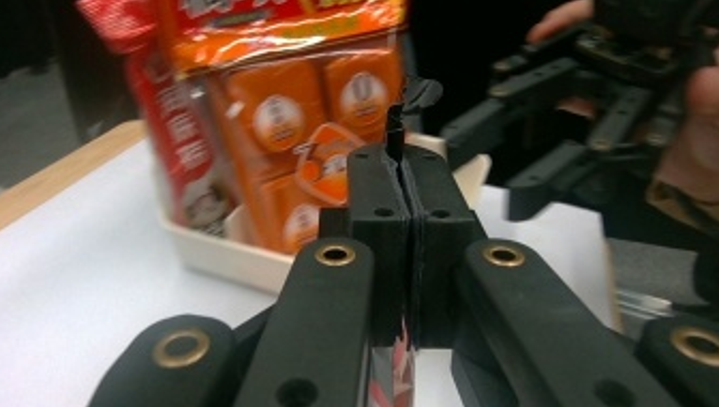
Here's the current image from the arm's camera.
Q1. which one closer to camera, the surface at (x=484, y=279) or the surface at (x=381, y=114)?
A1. the surface at (x=484, y=279)

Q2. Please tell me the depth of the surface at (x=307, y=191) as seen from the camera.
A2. about 33.8 cm

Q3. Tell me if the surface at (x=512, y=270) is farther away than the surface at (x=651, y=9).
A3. nope

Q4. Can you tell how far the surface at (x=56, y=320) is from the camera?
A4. about 32.7 cm

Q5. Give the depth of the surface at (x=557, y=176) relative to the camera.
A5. about 19.4 cm

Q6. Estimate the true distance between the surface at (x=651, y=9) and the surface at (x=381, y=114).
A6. about 18.4 cm

